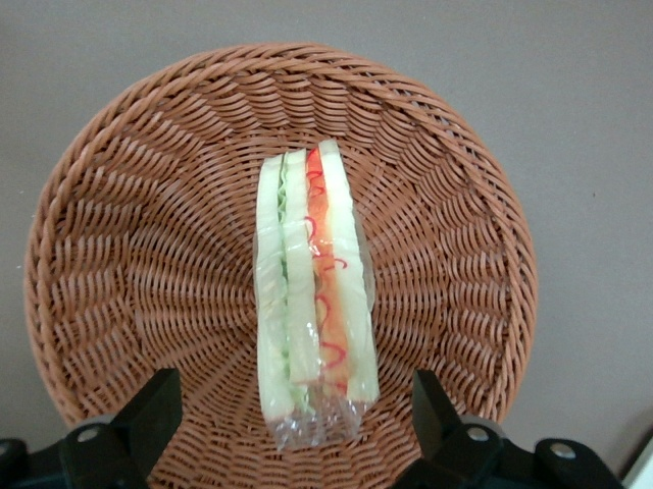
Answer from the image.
The picture puts the sandwich at <311, 295> at a depth of 160 mm.
The surface at <177, 159> sits 250 mm from the camera.
In camera coordinates, the basket at <132, 256> has a depth of 266 mm.
The surface at <590, 270> appears at a camera distance of 278 mm.
